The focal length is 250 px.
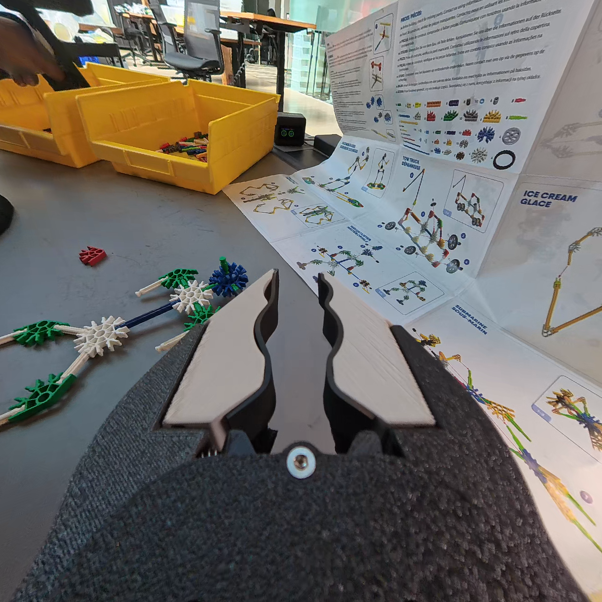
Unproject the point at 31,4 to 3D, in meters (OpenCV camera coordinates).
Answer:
(-0.405, -0.445, 0.379)

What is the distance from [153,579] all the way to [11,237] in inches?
16.66

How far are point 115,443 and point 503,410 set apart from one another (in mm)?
261

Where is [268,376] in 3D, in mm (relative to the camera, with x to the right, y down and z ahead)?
(-10, 22, 75)

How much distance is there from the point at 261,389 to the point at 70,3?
695mm

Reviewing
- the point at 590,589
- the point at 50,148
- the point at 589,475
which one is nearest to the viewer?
the point at 590,589

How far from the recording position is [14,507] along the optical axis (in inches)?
5.51

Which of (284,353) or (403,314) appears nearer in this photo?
(284,353)

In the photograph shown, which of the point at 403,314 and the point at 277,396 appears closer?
the point at 277,396

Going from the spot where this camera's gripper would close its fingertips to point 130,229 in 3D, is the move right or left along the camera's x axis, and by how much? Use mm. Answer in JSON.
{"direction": "left", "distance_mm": 221}

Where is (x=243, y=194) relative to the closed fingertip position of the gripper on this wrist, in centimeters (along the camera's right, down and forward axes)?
(-9.7, -16.4, 27.1)

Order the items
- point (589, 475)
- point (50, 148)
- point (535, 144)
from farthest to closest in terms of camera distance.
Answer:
point (50, 148) > point (535, 144) > point (589, 475)

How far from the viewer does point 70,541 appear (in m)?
0.04

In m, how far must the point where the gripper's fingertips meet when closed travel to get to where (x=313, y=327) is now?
0.10

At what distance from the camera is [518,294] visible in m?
0.25

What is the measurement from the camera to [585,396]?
0.21 m

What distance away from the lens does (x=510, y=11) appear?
0.20 meters

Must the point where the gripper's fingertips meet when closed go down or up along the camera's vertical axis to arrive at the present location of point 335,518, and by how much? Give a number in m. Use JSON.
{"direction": "down", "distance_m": 0.053}

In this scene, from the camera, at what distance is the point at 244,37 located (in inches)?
125.26

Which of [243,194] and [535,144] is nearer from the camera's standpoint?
[535,144]

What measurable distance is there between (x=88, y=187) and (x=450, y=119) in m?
0.50

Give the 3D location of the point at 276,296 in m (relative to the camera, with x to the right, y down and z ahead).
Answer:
(-0.012, -0.002, 0.125)

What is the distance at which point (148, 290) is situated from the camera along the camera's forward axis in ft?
0.81

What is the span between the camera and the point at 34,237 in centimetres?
29.9

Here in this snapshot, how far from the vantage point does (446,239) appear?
322mm

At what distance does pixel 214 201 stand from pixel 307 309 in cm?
26.0

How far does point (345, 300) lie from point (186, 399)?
0.233ft
